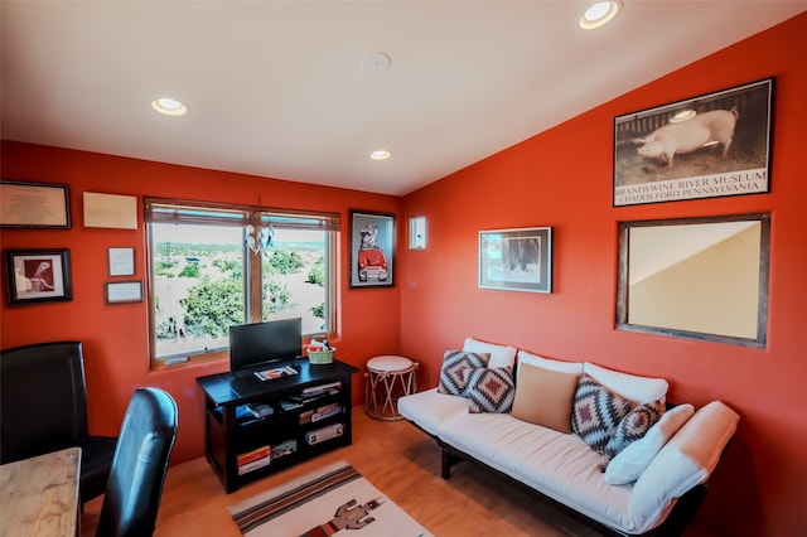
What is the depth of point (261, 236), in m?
3.07
